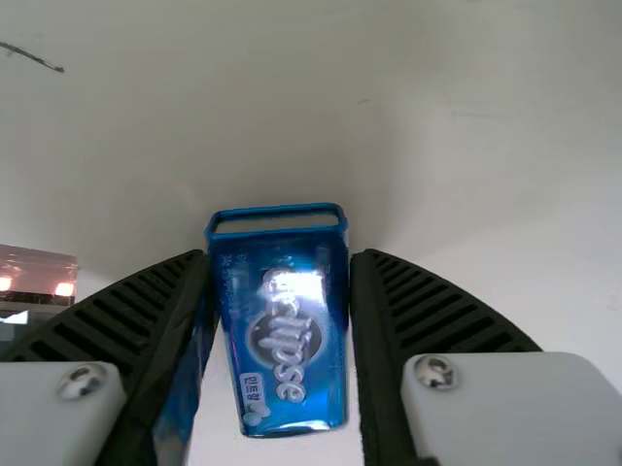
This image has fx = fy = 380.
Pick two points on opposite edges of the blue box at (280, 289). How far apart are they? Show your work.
Physical span ~ 7.5 cm
Endpoints: (274, 207), (291, 434)
Span in the image = sqrt((291 - 274)**2 + (434 - 207)**2) = 228 px
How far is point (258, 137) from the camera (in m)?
0.110
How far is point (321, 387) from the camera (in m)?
0.119
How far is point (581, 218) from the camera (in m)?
0.138
